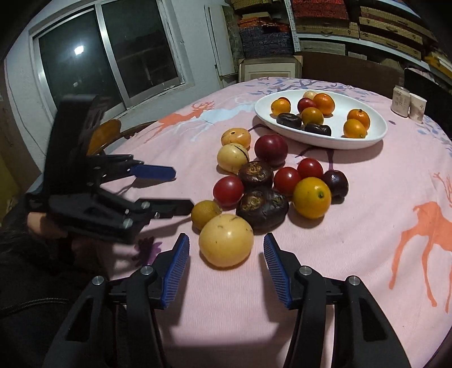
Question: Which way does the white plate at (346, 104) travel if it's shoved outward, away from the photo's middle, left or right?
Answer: Right

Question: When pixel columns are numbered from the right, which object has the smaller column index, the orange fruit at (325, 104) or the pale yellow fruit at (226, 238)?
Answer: The orange fruit

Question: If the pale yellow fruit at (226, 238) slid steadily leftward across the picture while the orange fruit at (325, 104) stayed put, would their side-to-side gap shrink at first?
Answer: No

